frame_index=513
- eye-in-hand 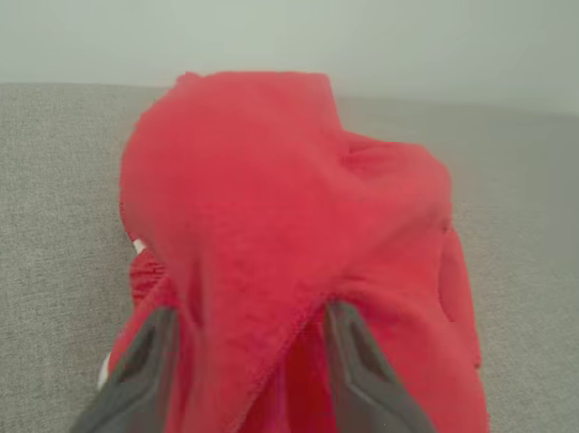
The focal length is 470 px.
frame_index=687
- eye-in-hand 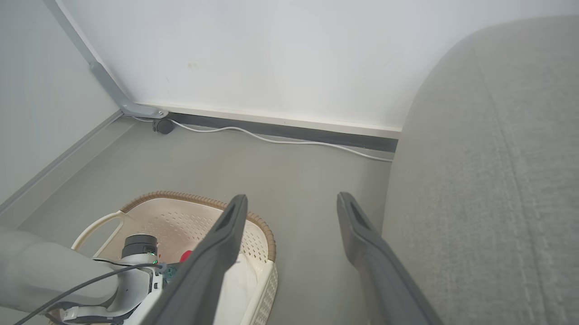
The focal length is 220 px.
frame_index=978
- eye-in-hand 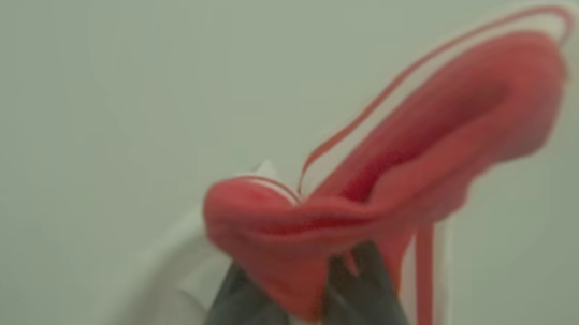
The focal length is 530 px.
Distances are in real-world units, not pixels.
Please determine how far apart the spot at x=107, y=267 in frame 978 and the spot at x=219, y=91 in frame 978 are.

I get 239mm.

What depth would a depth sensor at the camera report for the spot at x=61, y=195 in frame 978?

That's 582mm.

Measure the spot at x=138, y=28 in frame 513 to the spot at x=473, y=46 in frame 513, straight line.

Straight line: 418mm.

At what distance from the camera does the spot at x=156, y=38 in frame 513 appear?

Maybe 480mm.

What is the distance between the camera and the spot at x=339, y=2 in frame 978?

About 558mm.

